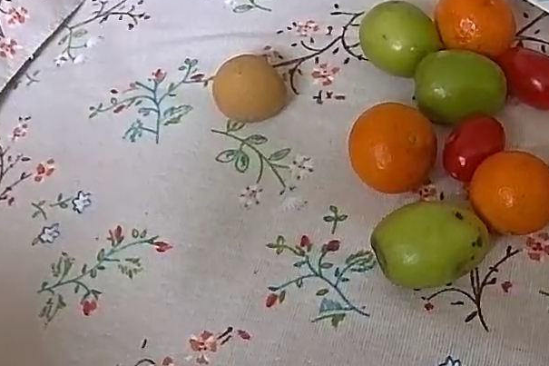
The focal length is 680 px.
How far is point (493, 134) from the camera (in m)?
0.227
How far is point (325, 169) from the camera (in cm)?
25.4
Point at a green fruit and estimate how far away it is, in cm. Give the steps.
Location: (426, 245)
Endpoints: (379, 265), (481, 221)
Size in the image = √((481 - 379)² + (265 - 221)²) = 111 px
Actual size ≈ 3.6 cm
Distance = focal length × actual size / size in the image = 680 × 3.6 / 111 = 22.1 cm
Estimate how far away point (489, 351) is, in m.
0.205
